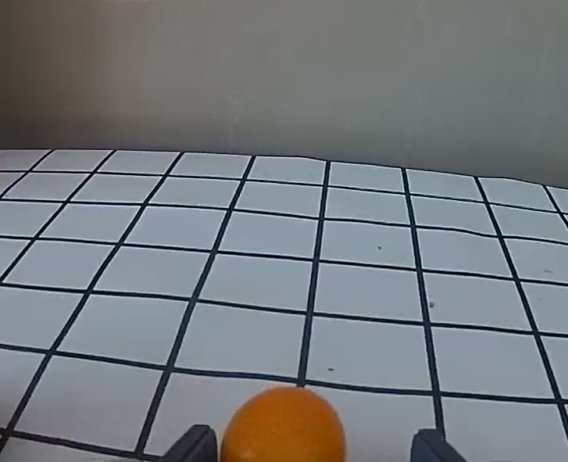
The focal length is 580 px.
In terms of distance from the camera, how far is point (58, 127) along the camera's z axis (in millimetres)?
416

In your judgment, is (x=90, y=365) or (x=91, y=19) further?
(x=91, y=19)

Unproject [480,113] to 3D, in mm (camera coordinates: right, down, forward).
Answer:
(132, -82, 377)

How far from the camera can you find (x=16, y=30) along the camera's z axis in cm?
38.4

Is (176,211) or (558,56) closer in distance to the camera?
(176,211)

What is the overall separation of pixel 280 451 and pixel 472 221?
0.211 meters

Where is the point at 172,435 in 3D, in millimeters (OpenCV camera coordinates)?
(-34, 60, 164)

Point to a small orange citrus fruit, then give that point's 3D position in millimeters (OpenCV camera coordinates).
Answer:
(282, 453), at (-1, 45, 113)

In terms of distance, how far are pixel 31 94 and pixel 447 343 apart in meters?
0.354

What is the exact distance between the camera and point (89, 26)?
380 millimetres

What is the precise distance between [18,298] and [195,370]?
0.089 meters

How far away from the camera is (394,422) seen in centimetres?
17.1

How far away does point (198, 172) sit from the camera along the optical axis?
333 mm

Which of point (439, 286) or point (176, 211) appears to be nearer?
point (439, 286)

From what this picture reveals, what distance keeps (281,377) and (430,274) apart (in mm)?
92

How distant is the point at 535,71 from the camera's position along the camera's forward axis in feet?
1.172

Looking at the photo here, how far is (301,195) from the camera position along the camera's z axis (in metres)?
0.309

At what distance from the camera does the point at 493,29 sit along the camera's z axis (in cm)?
34.9
